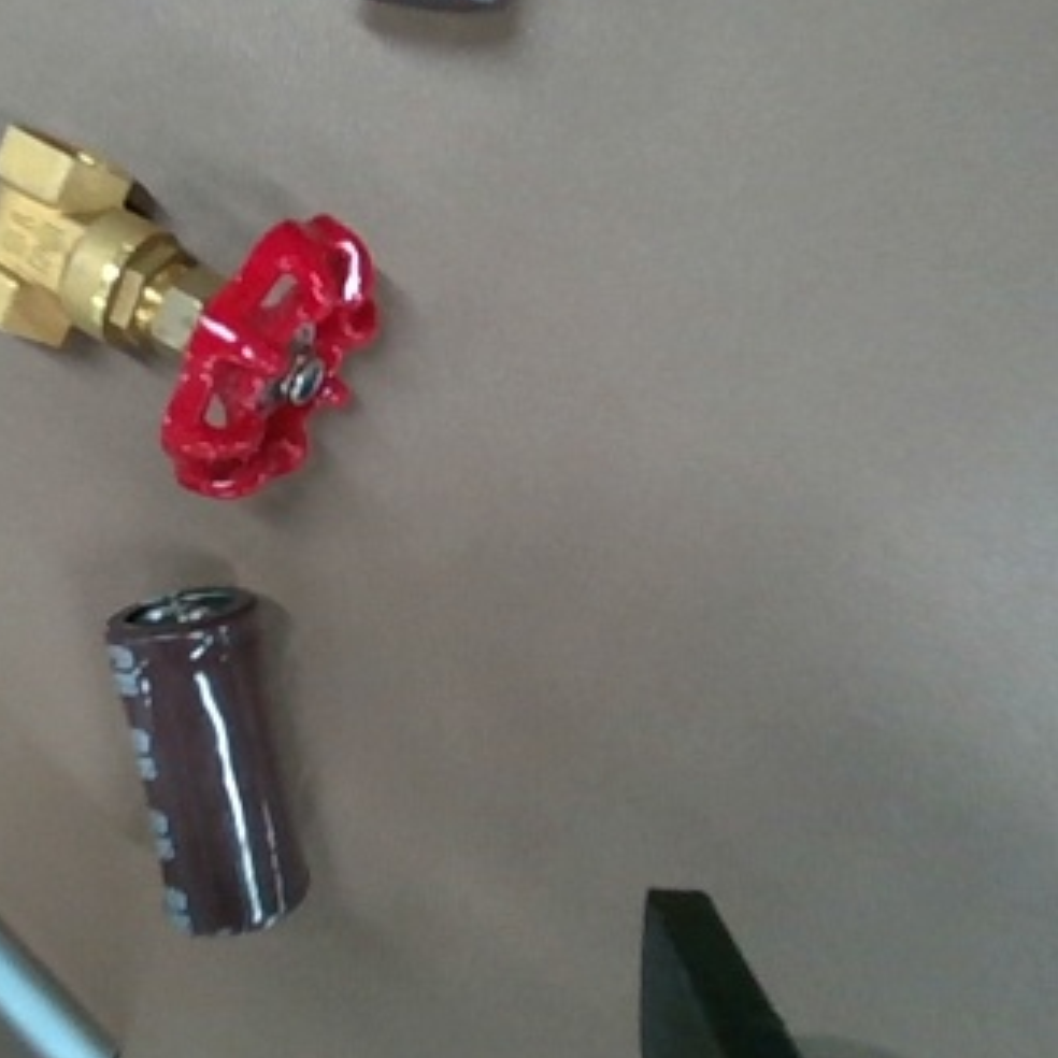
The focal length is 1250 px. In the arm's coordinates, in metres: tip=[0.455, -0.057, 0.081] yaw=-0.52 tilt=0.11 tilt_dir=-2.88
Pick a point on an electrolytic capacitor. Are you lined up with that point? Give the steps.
Electrolytic capacitor: pixel (204, 762)
Going straight down, the gripper lands at: (337, 713)
Offset right in the picture ≈ -0.022 m
Offset up in the picture ≈ 0.000 m
Picture right, in the arm's axes = (cos(yaw), sin(yaw)) = (cos(-0.52), sin(-0.52)) = (0.868, -0.497)
Picture up, in the arm's axes = (-sin(yaw), cos(yaw)) = (0.497, 0.868)
Move = offset right · picture right + offset up · picture up = -0.022 · (0.868, -0.497) + 0.000 · (0.497, 0.868) = (-0.019, 0.011) m
Target = tip + move = (0.455, -0.057) + (-0.019, 0.011) = (0.436, -0.046) m
Distance to move = √((-0.019)² + 0.011²) = 0.022 m
Lined up (within 0.02 m)? 0.022 ≥ 0.02, so no
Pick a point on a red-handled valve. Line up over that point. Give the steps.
Red-handled valve: pixel (182, 311)
Going straight down, the gripper lands at: (337, 713)
Offset right in the picture ≈ -0.022 m
Offset up in the picture ≈ 0.083 m
Picture right, in the arm's axes = (cos(yaw), sin(yaw)) = (cos(-0.52), sin(-0.52)) = (0.868, -0.497)
Picture up, in the arm's axes = (-sin(yaw), cos(yaw)) = (0.497, 0.868)
Move = offset right · picture right + offset up · picture up = -0.022 · (0.868, -0.497) + 0.083 · (0.497, 0.868) = (0.022, 0.083) m
Target = tip + move = (0.455, -0.057) + (0.022, 0.083) = (0.477, 0.026) m
Distance to move = √(0.022² + 0.083²) = 0.086 m
Already lined up (within 0.02 m)? 0.086 ≥ 0.02, so no
